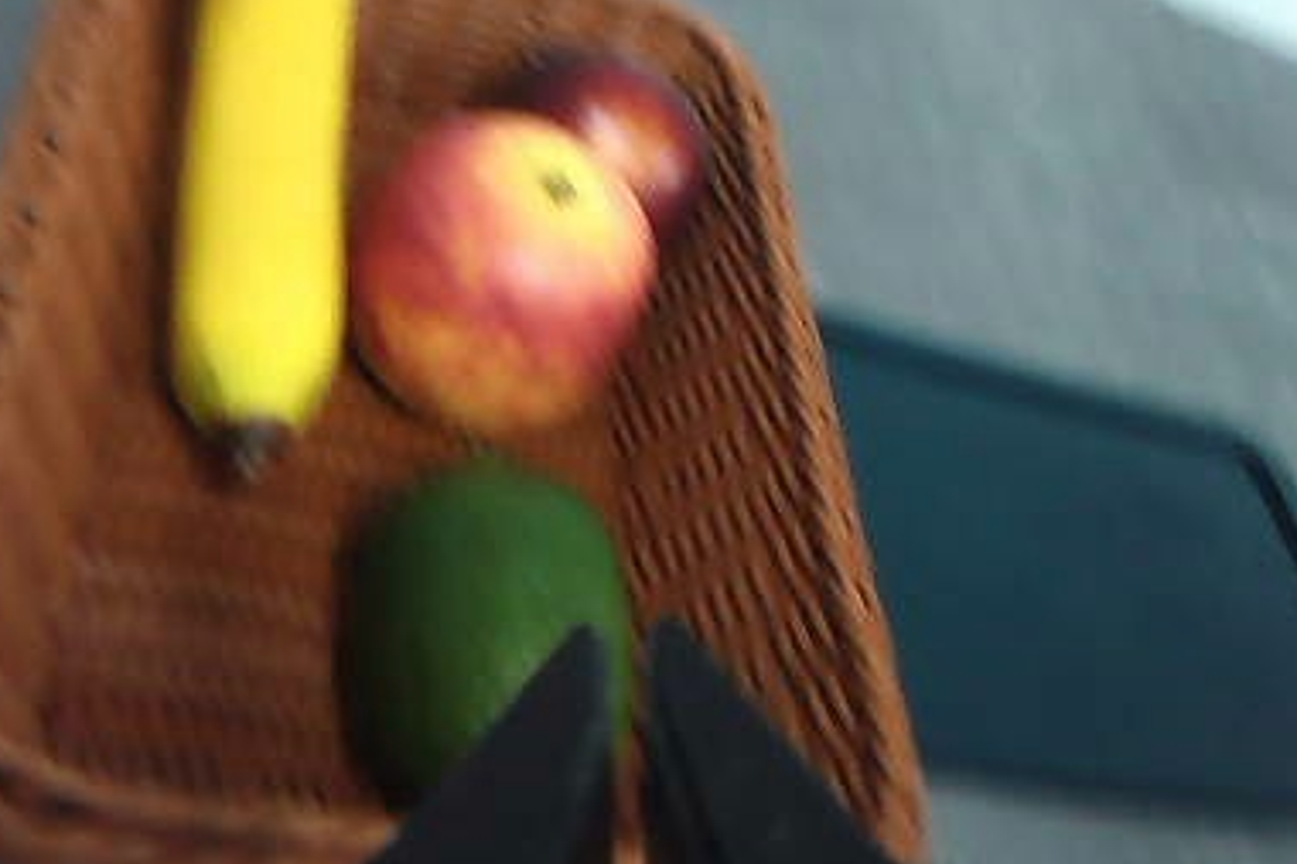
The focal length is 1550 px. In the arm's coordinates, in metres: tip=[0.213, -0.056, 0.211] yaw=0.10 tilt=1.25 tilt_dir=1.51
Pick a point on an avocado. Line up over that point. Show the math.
Avocado: at (476, 612)
Going straight down, the gripper lands: below the picture
Offset right in the picture: about 0.031 m
Offset up in the picture: about 0.109 m
Picture right, in the arm's axes = (cos(yaw), sin(yaw)) = (cos(0.10), sin(0.10)) = (0.995, 0.100)
Picture up, in the arm's axes = (-sin(yaw), cos(yaw)) = (-0.100, 0.995)
Move = offset right * picture right + offset up * picture up = 0.031 * (0.995, 0.100) + 0.109 * (-0.100, 0.995) = (0.020, 0.112) m
Goal = tip + move = (0.213, -0.056) + (0.020, 0.112) = (0.233, 0.056) m
Length of the move = sqrt(0.020^2 + 0.112^2) = 0.114 m
Lined up already (within 0.02 m)? 0.114 >= 0.02, so no
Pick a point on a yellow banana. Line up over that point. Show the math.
Yellow banana: at (271, 56)
Going straight down, the gripper lands: below the picture
Offset right in the picture: about -0.037 m
Offset up in the picture: about 0.239 m
Picture right, in the arm's axes = (cos(yaw), sin(yaw)) = (cos(0.10), sin(0.10)) = (0.995, 0.100)
Picture up, in the arm's axes = (-sin(yaw), cos(yaw)) = (-0.100, 0.995)
Move = offset right * picture right + offset up * picture up = -0.037 * (0.995, 0.100) + 0.239 * (-0.100, 0.995) = (-0.061, 0.234) m
Goal = tip + move = (0.213, -0.056) + (-0.061, 0.234) = (0.152, 0.178) m
Length of the move = sqrt((-0.061)^2 + 0.234^2) = 0.242 m
Lined up already (within 0.02 m)? 0.242 >= 0.02, so no
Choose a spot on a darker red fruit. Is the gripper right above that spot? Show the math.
Darker red fruit: at (622, 121)
Going straight down, the gripper lands: below the picture
Offset right in the picture: about 0.050 m
Offset up in the picture: about 0.257 m
Picture right, in the arm's axes = (cos(yaw), sin(yaw)) = (cos(0.10), sin(0.10)) = (0.995, 0.100)
Picture up, in the arm's axes = (-sin(yaw), cos(yaw)) = (-0.100, 0.995)
Move = offset right * picture right + offset up * picture up = 0.050 * (0.995, 0.100) + 0.257 * (-0.100, 0.995) = (0.024, 0.261) m
Goal = tip + move = (0.213, -0.056) + (0.024, 0.261) = (0.237, 0.205) m
Length of the move = sqrt(0.024^2 + 0.261^2) = 0.262 m
Lined up (within 0.02 m)? 0.262 >= 0.02, so no
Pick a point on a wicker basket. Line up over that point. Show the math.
Wicker basket: at (29, 606)
Going straight down, the gripper lands: below the picture
Offset right in the picture: about -0.046 m
Offset up in the picture: about 0.107 m
Picture right, in the arm's axes = (cos(yaw), sin(yaw)) = (cos(0.10), sin(0.10)) = (0.995, 0.100)
Picture up, in the arm's axes = (-sin(yaw), cos(yaw)) = (-0.100, 0.995)
Move = offset right * picture right + offset up * picture up = -0.046 * (0.995, 0.100) + 0.107 * (-0.100, 0.995) = (-0.056, 0.102) m
Goal = tip + move = (0.213, -0.056) + (-0.056, 0.102) = (0.157, 0.046) m
Length of the move = sqrt((-0.056)^2 + 0.102^2) = 0.116 m
Lined up already (within 0.02 m)? 0.116 >= 0.02, so no
